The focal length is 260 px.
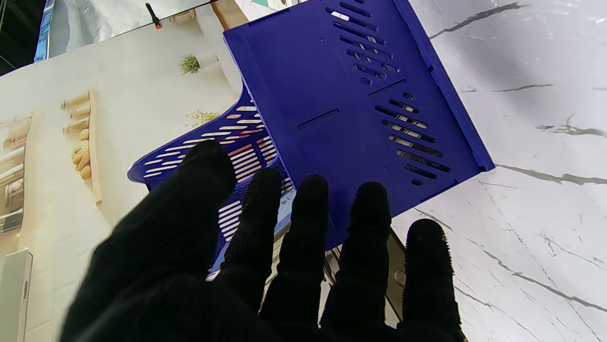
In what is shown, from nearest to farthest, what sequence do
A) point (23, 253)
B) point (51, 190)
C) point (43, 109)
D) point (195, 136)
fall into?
point (195, 136) < point (23, 253) < point (51, 190) < point (43, 109)

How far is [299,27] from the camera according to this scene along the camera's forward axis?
0.580 feet

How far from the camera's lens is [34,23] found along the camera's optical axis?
3.826 m

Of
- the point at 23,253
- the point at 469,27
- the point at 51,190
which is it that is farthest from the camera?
the point at 51,190

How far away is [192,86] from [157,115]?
145 millimetres

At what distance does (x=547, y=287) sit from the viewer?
171 mm

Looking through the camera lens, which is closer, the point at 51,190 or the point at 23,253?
the point at 23,253

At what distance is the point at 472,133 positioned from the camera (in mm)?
170

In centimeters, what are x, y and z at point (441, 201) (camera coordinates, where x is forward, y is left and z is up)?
(23.8, -13.7, -2.0)

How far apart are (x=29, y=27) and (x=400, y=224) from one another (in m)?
5.796

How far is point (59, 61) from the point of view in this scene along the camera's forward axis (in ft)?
3.012

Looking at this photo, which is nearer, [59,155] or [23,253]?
[23,253]

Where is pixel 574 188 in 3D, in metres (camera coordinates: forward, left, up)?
(0.131, -0.146, -0.005)

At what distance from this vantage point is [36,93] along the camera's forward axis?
2.818ft

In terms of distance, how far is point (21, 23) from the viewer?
367.0cm

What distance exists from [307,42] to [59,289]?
2.314 feet

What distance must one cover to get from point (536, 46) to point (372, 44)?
0.089m

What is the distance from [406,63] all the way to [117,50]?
1.099m

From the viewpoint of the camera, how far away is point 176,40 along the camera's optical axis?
0.924 m

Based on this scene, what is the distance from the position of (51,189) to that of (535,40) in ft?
3.045

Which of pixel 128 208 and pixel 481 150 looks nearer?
pixel 481 150

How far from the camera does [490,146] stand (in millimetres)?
167

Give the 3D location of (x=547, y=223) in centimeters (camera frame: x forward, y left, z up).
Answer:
(15.2, -15.2, -2.6)
